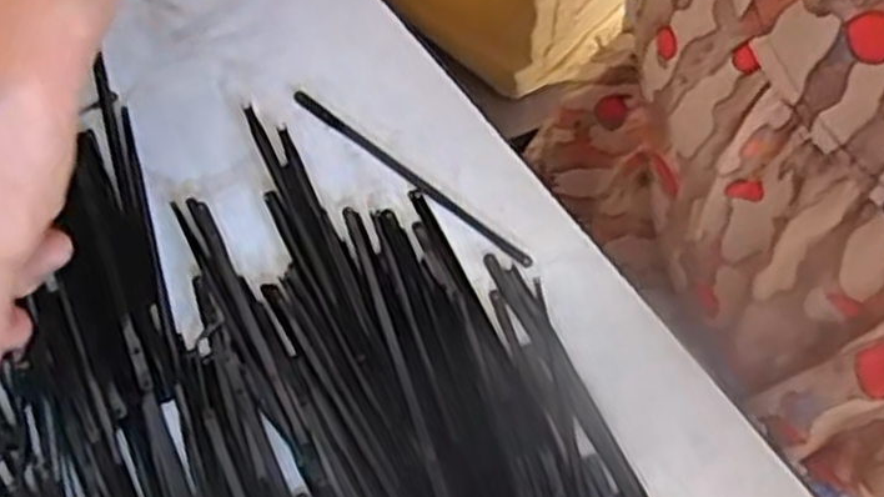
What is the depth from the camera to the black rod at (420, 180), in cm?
32.8
